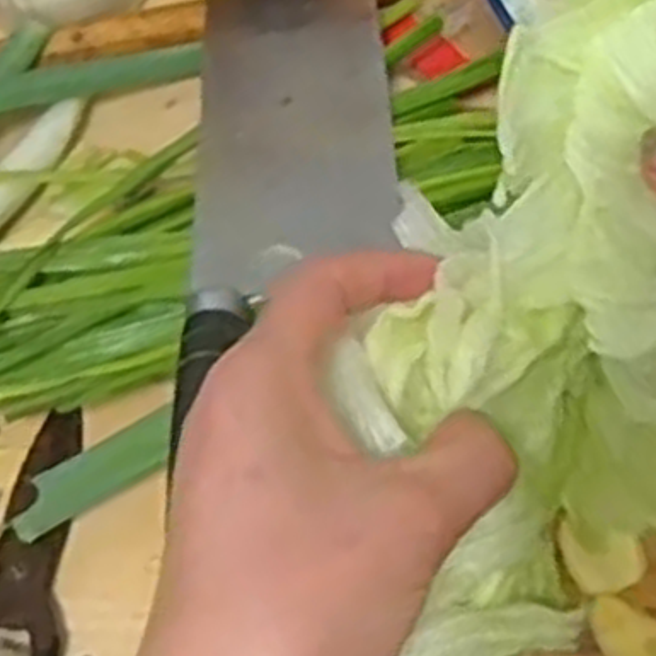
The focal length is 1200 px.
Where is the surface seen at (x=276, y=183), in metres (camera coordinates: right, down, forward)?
(-0.022, -0.064, 0.523)

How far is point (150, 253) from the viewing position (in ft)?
1.68

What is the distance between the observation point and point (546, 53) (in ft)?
1.04

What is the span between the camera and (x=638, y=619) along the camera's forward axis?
1.486ft

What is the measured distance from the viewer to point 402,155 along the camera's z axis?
1.746 ft

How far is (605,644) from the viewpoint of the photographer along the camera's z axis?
0.45 m

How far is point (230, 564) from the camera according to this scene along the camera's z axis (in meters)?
0.26

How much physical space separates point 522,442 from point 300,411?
7.5 cm

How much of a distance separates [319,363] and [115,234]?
0.24 m

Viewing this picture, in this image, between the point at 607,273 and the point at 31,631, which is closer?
the point at 607,273

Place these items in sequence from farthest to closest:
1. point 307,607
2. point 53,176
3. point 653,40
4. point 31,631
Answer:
1. point 53,176
2. point 31,631
3. point 653,40
4. point 307,607

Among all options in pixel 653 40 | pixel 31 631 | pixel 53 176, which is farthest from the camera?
pixel 53 176

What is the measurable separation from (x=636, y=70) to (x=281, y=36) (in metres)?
0.31

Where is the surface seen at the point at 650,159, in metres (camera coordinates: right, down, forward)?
(0.084, -0.044, 0.309)

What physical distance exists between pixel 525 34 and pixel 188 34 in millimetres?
318

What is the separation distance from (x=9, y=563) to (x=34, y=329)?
0.299 feet

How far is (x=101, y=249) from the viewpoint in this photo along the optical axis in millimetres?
513

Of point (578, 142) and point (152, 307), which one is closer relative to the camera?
point (578, 142)

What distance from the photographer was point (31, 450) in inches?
20.18

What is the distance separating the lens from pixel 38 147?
573 millimetres

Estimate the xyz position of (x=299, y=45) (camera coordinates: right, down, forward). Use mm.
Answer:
(-14, -139, 582)

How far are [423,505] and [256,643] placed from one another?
48mm

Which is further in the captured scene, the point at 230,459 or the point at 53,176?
the point at 53,176
